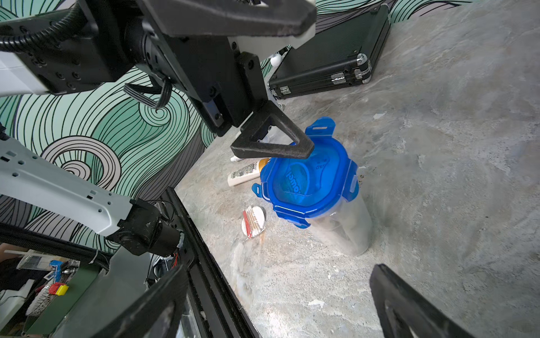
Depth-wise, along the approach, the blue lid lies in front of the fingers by 3.7 inches.
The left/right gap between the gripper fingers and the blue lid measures 1.1 inches right.
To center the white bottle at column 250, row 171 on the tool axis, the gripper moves 2.4 inches left and 4.9 inches down.
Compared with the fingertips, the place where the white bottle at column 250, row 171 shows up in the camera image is higher.
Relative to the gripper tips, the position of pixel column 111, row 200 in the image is higher.
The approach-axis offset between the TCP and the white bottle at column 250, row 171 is 13.3 inches.
